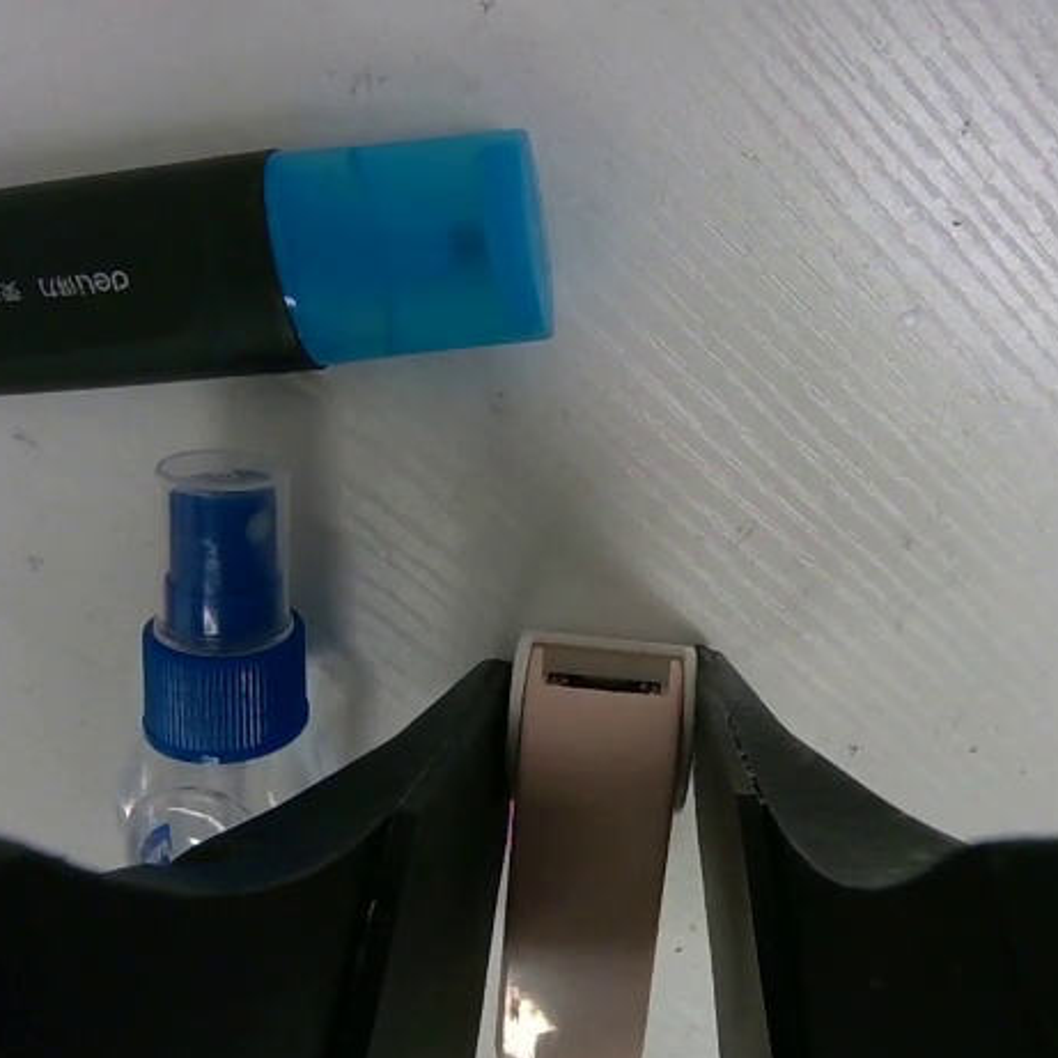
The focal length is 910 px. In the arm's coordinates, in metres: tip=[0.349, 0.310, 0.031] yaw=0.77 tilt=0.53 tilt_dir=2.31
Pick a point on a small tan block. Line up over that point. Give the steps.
Small tan block: at (593, 884)
Spot straight below the gripper: (603, 674)
Offset right in the image ≈ -0.002 m
Offset up in the image ≈ -0.016 m
Image right, in the arm's axes = (cos(yaw), sin(yaw)) = (cos(0.77), sin(0.77)) = (0.718, 0.696)
Image up, in the arm's axes = (-sin(yaw), cos(yaw)) = (-0.696, 0.718)
Move = offset right × image right + offset up × image up = -0.002 × (0.718, 0.696) + (-0.016) × (-0.696, 0.718) = (0.010, -0.013) m
Target = tip + move = (0.349, 0.310) + (0.010, -0.013) = (0.359, 0.297) m
Length of the move = √(0.010² + (-0.013)²) = 0.016 m
Already lined up (within 0.02 m)? 0.016 < 0.02, so yes
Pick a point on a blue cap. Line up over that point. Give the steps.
Blue cap: at (407, 249)
Spot straight below the gripper: (603, 674)
Offset right in the image ≈ -0.022 m
Offset up in the image ≈ 0.068 m
Image right, in the arm's axes = (cos(yaw), sin(yaw)) = (cos(0.77), sin(0.77)) = (0.718, 0.696)
Image up, in the arm's axes = (-sin(yaw), cos(yaw)) = (-0.696, 0.718)
Move = offset right × image right + offset up × image up = -0.022 × (0.718, 0.696) + 0.068 × (-0.696, 0.718) = (-0.063, 0.034) m
Target = tip + move = (0.349, 0.310) + (-0.063, 0.034) = (0.286, 0.344) m
Length of the move = √((-0.063)² + 0.034²) = 0.072 m
Already lined up (within 0.02 m)? 0.072 ≥ 0.02, so no
